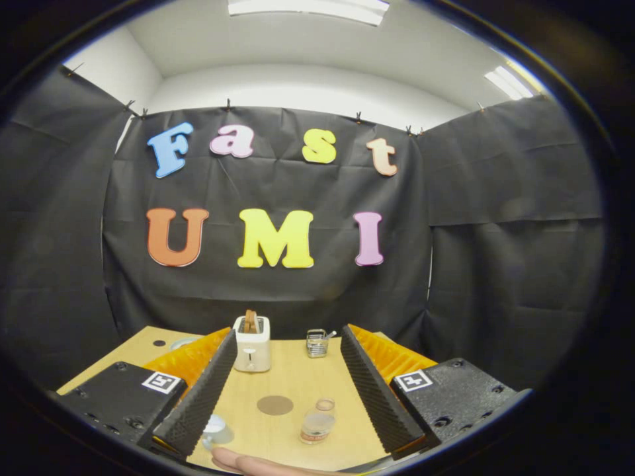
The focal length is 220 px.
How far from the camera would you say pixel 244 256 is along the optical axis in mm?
907

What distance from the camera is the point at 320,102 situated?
1.17 m

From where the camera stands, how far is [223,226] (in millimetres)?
906

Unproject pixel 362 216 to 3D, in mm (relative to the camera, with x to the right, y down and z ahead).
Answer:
(232, -125, 1085)

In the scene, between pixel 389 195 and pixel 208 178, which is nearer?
pixel 208 178

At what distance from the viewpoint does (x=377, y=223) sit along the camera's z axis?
1.10 m

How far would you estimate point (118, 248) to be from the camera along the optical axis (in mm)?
727

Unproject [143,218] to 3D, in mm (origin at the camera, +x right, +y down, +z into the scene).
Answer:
(-831, -121, 801)

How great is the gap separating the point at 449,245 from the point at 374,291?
0.53m

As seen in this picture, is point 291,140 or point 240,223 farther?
point 291,140

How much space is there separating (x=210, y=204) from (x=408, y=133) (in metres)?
1.40

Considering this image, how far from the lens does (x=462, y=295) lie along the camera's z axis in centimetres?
96.1

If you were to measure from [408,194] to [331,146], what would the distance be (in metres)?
0.55

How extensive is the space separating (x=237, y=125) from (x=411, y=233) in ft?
3.92

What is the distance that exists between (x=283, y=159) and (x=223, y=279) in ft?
2.40

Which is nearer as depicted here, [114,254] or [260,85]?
[114,254]

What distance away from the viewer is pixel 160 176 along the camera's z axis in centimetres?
85.1

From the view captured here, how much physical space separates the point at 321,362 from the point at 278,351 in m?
0.17

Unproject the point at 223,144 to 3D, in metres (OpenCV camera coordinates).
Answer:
(-0.470, -0.572, 0.962)

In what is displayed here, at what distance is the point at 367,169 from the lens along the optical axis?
3.773 ft

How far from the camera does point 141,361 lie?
41.0 cm
